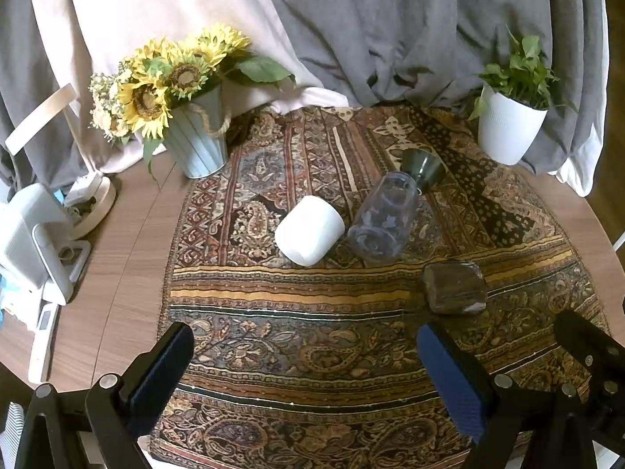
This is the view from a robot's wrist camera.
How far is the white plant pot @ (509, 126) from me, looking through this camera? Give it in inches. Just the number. 14.4
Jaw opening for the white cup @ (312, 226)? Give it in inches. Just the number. 3.1
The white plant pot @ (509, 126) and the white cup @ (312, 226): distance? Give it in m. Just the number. 0.424
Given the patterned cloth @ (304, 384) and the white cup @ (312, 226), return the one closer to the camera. patterned cloth
